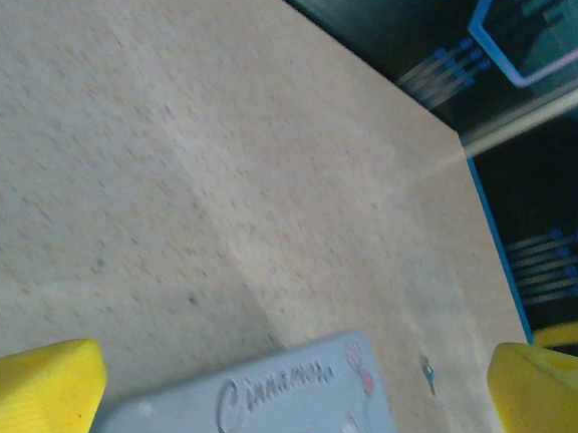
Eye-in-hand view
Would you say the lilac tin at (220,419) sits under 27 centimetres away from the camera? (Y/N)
Y
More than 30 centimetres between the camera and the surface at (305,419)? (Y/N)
N
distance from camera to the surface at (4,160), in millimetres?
221 millimetres
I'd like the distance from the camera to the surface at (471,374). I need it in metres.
0.490 metres
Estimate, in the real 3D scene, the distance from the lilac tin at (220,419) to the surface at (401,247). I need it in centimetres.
37.1 centimetres
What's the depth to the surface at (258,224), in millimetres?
338 millimetres
